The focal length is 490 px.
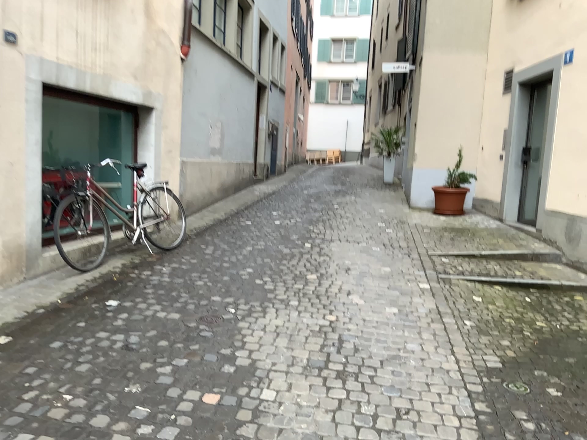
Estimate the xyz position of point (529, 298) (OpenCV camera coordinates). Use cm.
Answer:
(216, 70, 438)

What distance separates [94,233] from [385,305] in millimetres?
2677

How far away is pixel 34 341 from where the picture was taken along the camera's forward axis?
9.73 feet

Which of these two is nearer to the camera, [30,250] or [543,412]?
[543,412]

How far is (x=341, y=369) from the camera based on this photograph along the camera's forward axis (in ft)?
9.27

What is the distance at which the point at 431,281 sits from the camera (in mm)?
4578

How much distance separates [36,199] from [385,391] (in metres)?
3.08

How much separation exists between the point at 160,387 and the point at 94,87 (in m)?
3.14

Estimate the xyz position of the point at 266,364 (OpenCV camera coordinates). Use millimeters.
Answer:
(-132, 837, 2836)

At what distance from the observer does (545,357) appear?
3168 millimetres

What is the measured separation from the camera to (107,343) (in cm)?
299

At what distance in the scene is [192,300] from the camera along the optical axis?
380 centimetres

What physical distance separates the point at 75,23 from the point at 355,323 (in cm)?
350

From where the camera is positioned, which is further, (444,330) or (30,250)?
(30,250)

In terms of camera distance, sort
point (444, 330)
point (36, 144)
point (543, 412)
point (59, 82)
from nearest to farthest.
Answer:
point (543, 412), point (444, 330), point (36, 144), point (59, 82)

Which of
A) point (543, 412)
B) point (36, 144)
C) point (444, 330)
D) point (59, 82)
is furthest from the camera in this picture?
point (59, 82)

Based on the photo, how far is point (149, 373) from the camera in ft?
8.75

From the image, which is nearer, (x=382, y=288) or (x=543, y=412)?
(x=543, y=412)

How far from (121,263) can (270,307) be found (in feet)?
5.65

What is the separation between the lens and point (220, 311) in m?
3.60

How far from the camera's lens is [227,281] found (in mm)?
4293

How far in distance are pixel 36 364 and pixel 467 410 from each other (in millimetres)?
2316

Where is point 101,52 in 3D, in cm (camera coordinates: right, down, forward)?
(-179, -160, 466)
